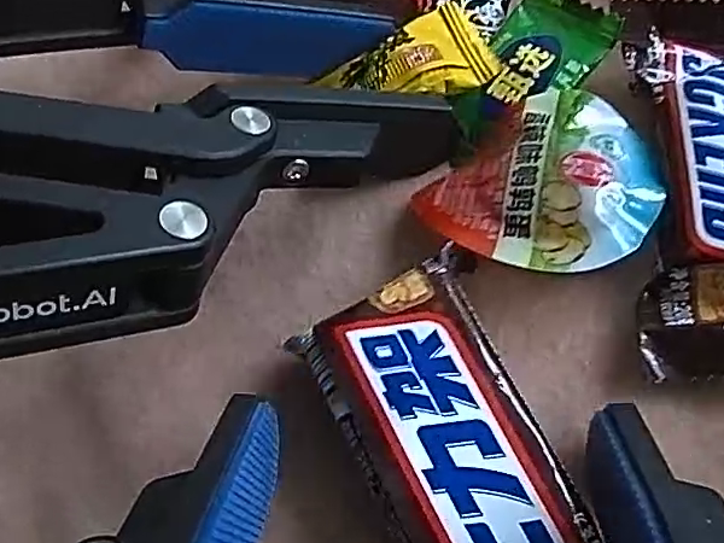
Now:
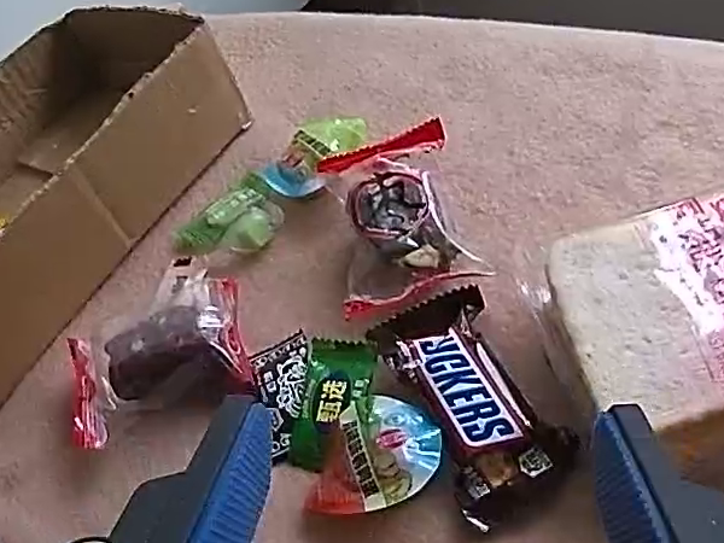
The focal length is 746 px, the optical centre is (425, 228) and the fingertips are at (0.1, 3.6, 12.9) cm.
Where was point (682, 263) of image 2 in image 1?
out of view
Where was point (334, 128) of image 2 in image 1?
out of view
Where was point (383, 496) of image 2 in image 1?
[531, 248]
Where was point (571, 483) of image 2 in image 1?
out of view
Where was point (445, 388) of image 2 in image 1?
[701, 131]
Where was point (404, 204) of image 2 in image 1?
out of view
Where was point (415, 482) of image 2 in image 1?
[592, 253]
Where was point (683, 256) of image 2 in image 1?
out of view
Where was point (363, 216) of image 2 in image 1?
out of view
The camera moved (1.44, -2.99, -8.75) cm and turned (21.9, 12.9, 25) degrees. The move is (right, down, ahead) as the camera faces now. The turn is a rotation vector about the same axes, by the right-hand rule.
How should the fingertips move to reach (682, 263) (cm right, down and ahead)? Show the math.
In image 1: out of view, so can't triangulate
Depth: about 21.3 cm
Right of the camera: about 7.7 cm
Down from the camera: about 1.1 cm
Offset = (right, down, depth) - fingertips = (7.7, 1.1, 21.3) - (0.1, 3.6, 12.9) = (7.6, -2.5, 8.4) cm
Between the fingers? no
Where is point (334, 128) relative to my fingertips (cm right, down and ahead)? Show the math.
In image 1: out of view, so can't triangulate
Depth: about 33.3 cm
Right of the camera = (x - centre x) * depth / focal length = (334 - 425) * 33.3 / 746 = -4.1 cm
Down from the camera = (y - centre y) * depth / focal length = (128 - 228) * 33.3 / 746 = -4.5 cm
Offset = (right, down, depth) - fingertips = (-4.1, -4.5, 33.3) - (0.1, 3.6, 12.9) = (-4.2, -8.1, 20.4) cm
Between the fingers? no
